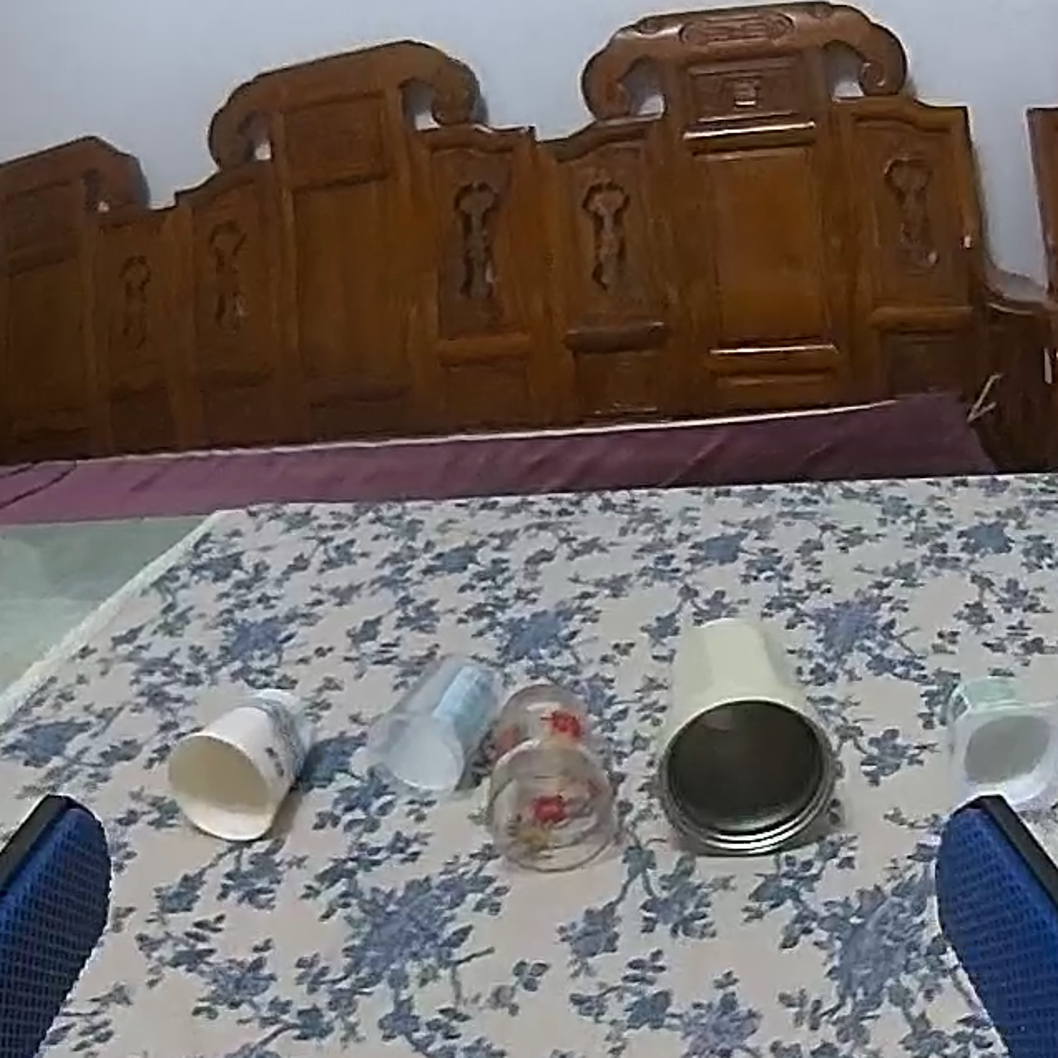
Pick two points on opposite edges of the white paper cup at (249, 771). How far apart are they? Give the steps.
Physical span ≈ 6.6 cm
Opposite edges: (215, 718), (278, 816)
Span in pixels = √((278 − 215)² + (816 − 718)²) = 117 px
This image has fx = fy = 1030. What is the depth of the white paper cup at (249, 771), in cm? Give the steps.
Distance from the camera = focal length × physical span ÷ span in pixels = 1030 × 6.6 ÷ 117 = 58.1 cm
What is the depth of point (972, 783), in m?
0.489
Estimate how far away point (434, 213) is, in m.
1.676
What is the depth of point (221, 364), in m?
1.828
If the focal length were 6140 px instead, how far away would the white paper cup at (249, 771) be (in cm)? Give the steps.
Distance from the camera = focal length × physical span ÷ span in pixels = 6140 × 6.6 ÷ 117 = 346.4 cm
